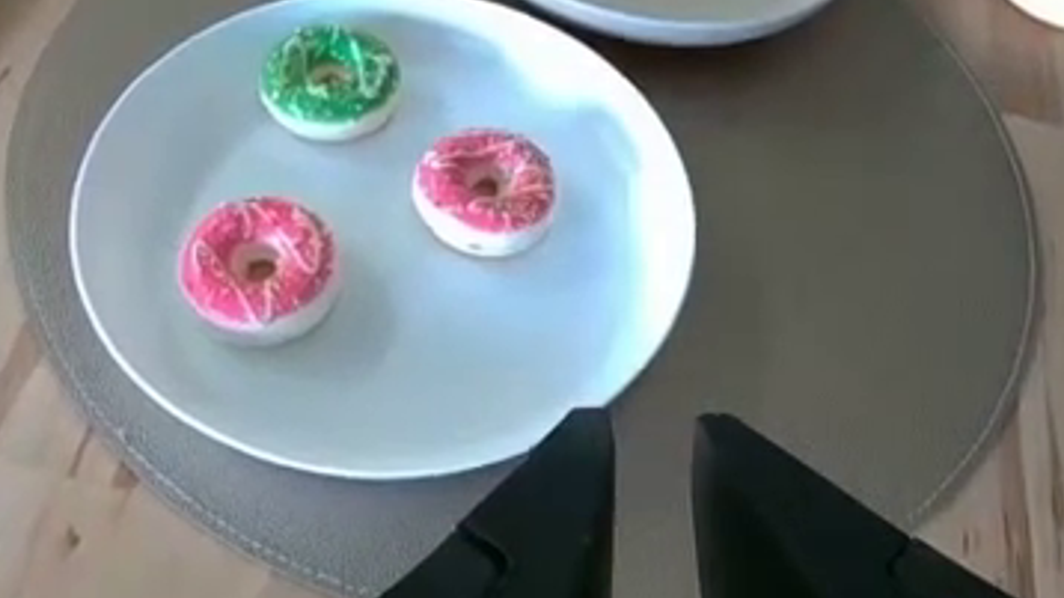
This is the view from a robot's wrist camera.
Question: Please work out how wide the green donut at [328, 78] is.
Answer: 4.7 cm.

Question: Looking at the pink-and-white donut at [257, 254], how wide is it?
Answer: 4.8 cm.

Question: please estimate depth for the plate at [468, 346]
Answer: 31.8 cm.

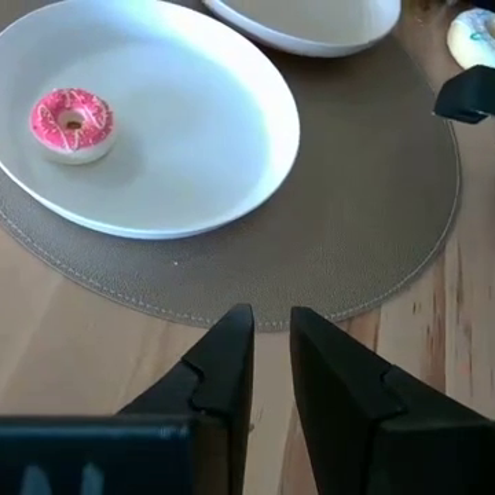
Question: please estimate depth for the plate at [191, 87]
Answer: 32.5 cm.

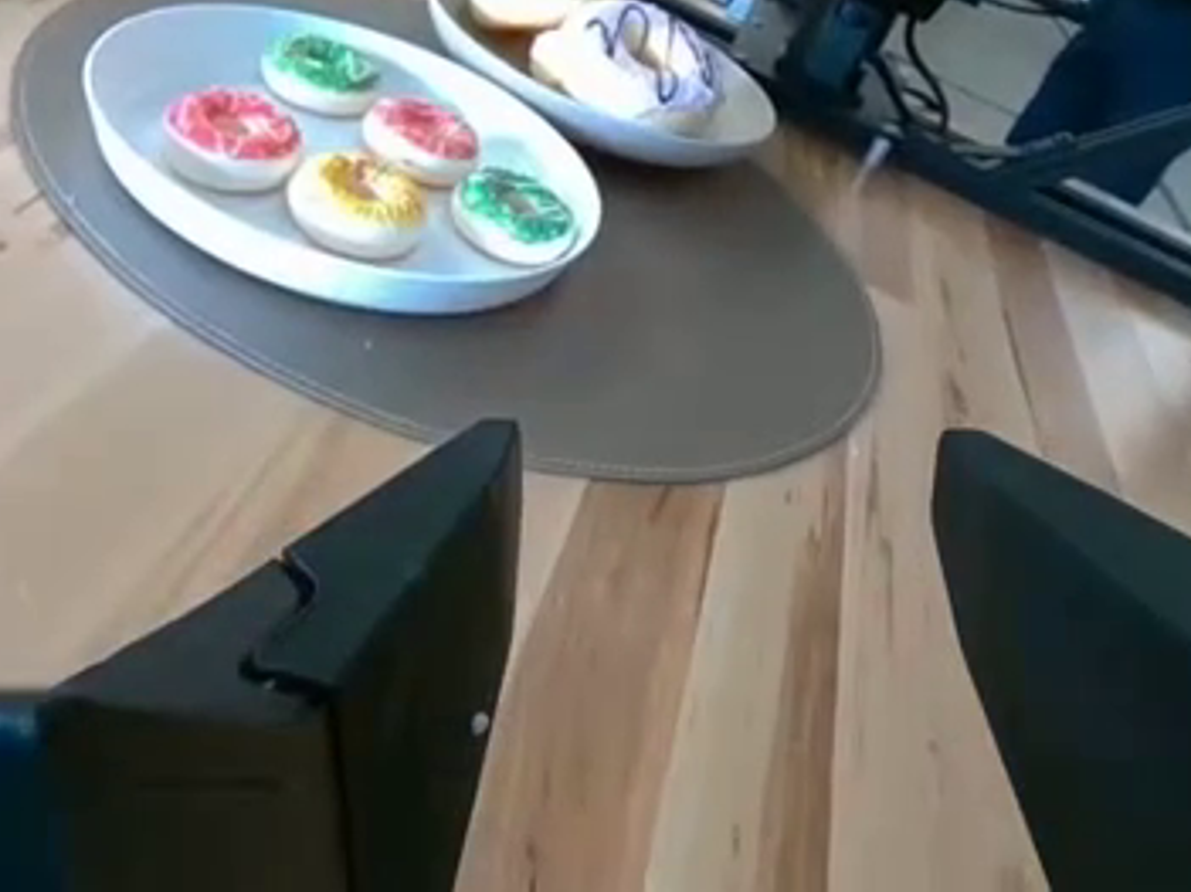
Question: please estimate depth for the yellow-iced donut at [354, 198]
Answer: 40.1 cm.

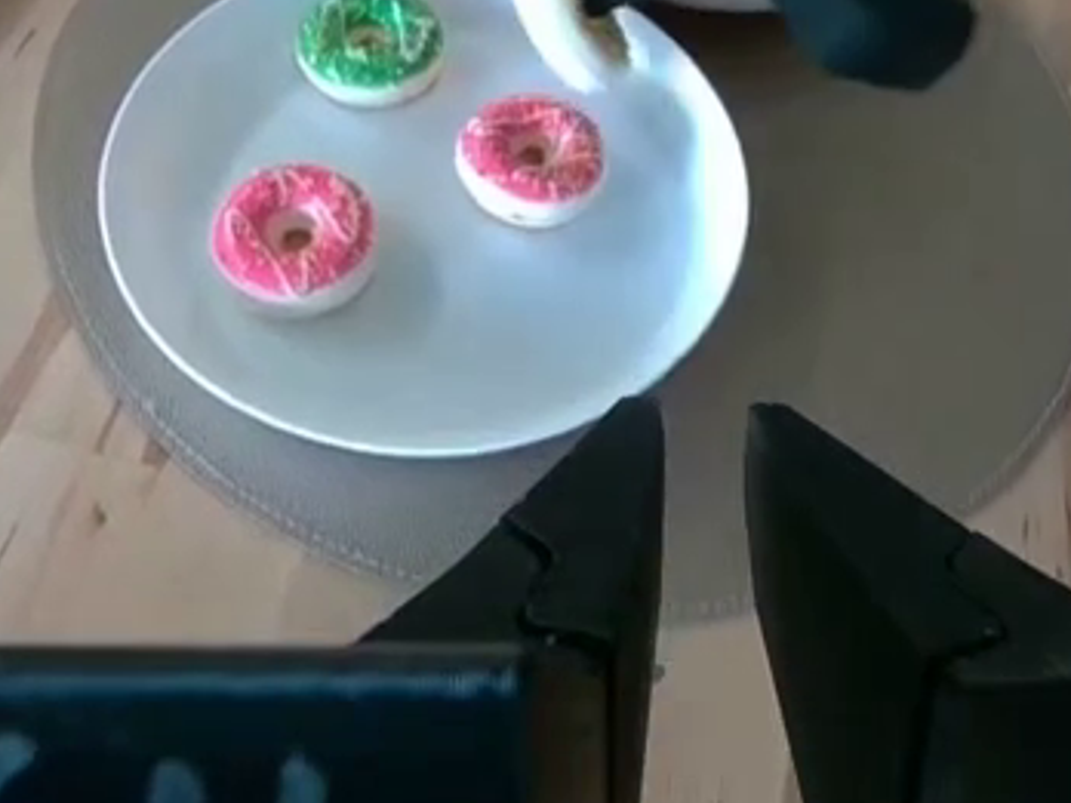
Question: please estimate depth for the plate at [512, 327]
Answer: 31.6 cm.

